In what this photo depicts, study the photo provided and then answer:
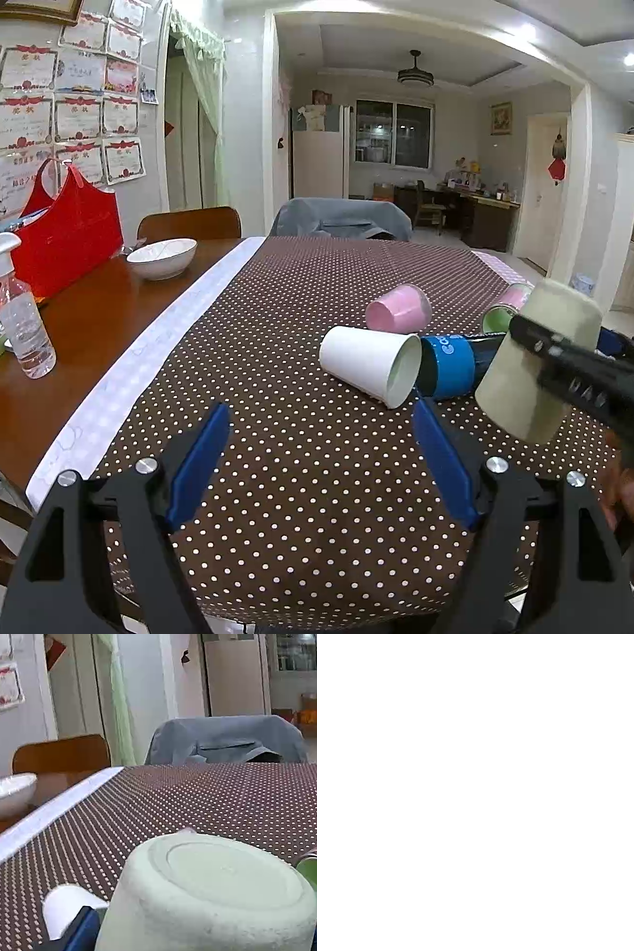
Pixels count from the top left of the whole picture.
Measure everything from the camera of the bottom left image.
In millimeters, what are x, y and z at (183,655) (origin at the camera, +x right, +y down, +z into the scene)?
(196, -1210, 2699)

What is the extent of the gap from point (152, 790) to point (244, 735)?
464 mm

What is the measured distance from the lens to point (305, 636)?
4.219 metres

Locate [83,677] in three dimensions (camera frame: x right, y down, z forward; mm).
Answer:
(-589, -888, 2366)

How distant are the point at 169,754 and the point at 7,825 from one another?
1.956 feet

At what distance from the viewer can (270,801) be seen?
533 millimetres

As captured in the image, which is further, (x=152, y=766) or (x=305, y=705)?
(x=305, y=705)

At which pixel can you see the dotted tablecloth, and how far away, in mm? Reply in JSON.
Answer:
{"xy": [249, 803], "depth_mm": 536}

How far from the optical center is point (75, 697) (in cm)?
240.9

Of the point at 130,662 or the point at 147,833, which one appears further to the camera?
the point at 130,662

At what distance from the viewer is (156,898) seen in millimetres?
80

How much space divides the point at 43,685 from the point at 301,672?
163.19 inches

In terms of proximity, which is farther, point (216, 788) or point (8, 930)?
point (216, 788)

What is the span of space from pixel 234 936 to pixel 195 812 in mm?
457

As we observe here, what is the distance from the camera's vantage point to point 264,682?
3.543 meters

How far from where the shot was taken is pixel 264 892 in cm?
8.7

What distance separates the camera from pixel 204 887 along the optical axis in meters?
0.083

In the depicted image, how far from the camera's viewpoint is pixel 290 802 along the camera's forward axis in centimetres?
51.5
